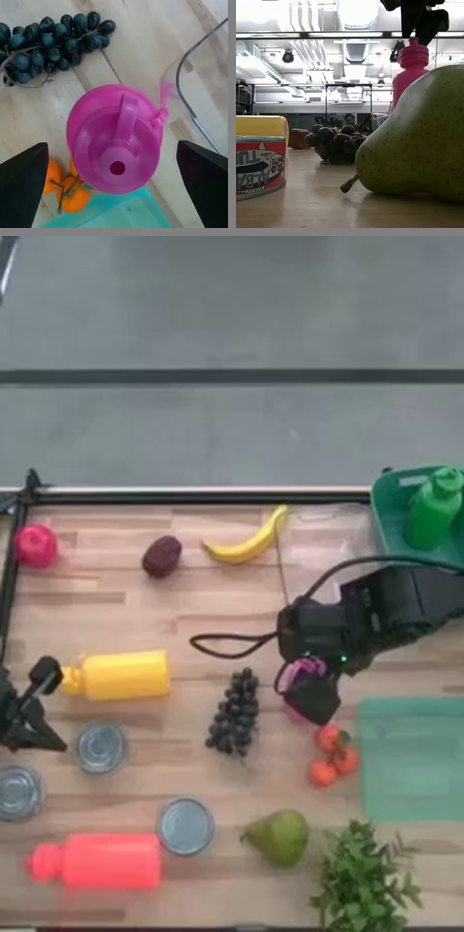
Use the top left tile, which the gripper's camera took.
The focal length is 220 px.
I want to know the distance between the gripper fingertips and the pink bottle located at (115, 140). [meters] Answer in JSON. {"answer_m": 0.008}
